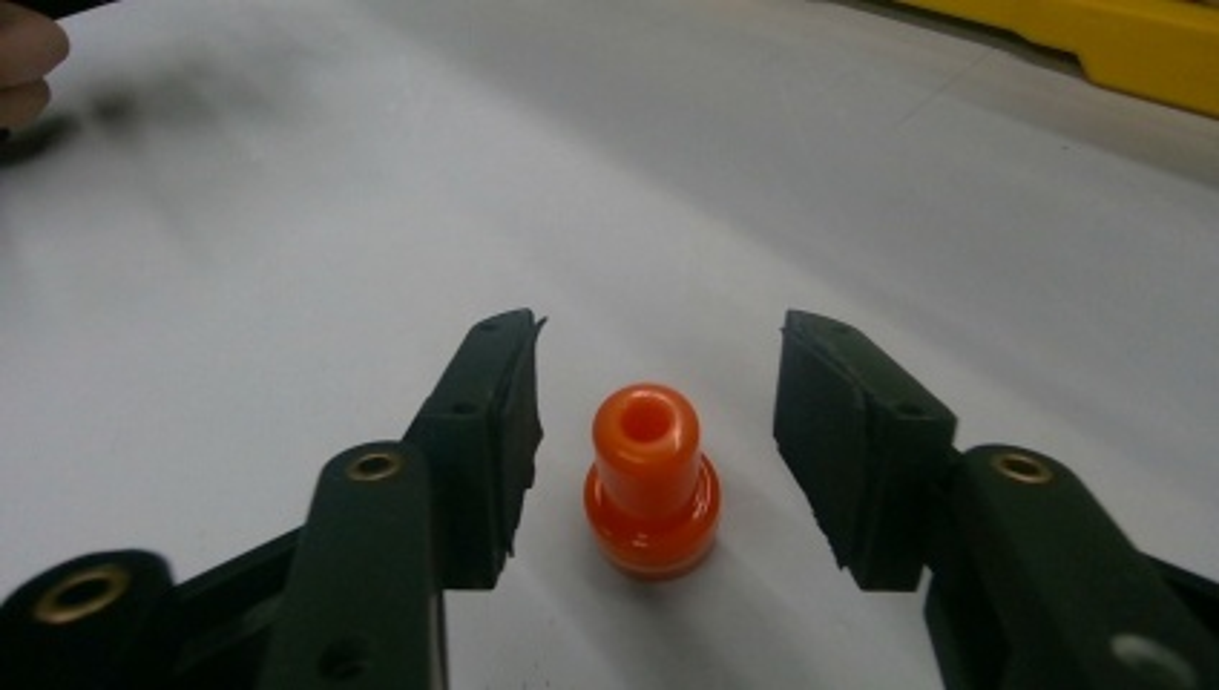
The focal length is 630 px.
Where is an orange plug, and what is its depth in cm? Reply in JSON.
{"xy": [654, 481], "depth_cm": 10.3}
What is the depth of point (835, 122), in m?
0.216
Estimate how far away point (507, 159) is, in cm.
21.9
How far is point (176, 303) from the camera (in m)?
0.186
